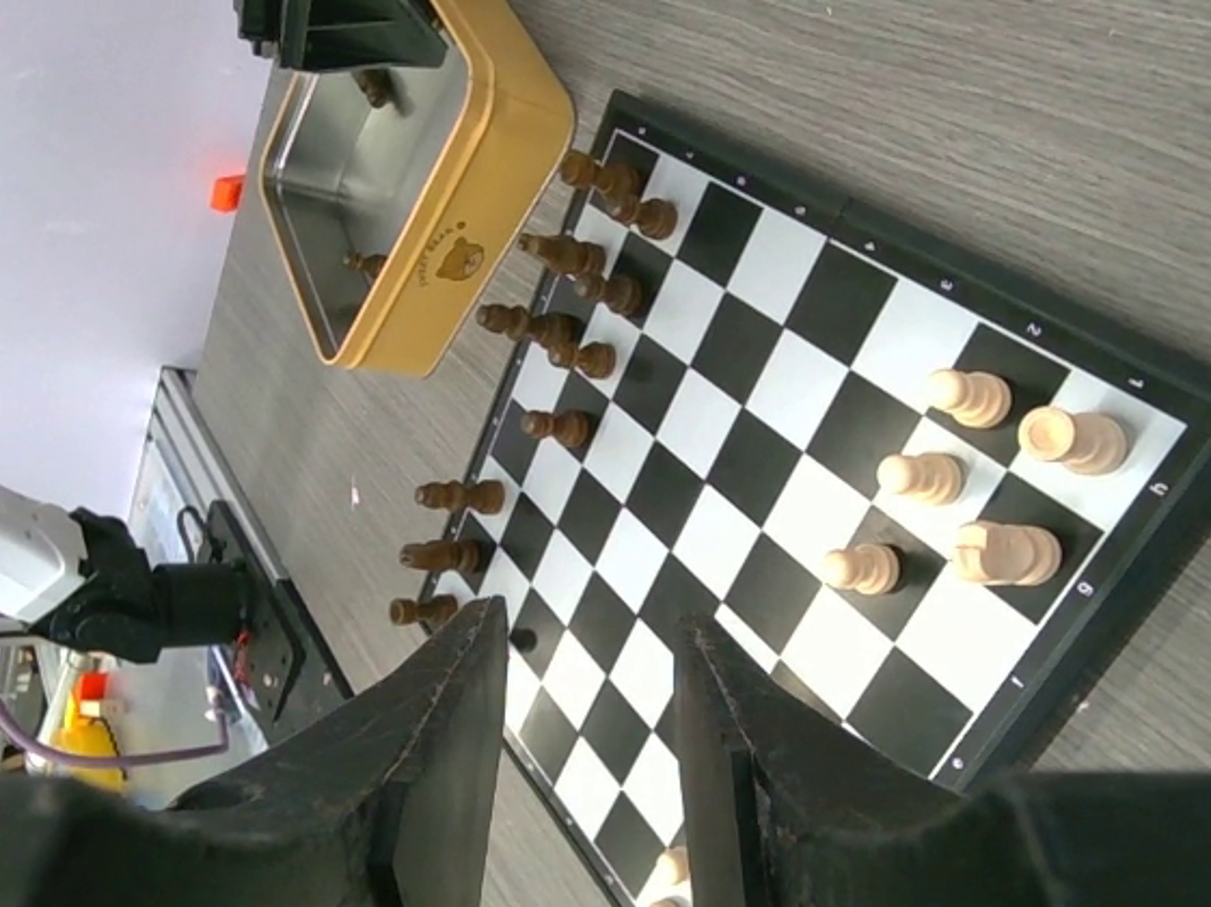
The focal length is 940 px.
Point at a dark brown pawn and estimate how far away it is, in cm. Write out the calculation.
Location: (441, 495)
Endpoints: (417, 496), (504, 496)
Span in pixels = 504 - 417 = 87 px
True span: about 4.3 cm
Depth = focal length * true span / span in pixels = 940 * 4.3 / 87 = 46.5 cm
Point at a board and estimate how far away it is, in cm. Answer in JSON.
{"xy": [663, 523], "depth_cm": 36.6}
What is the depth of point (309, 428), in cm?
64.8
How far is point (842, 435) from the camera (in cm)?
30.6
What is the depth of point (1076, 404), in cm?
25.2
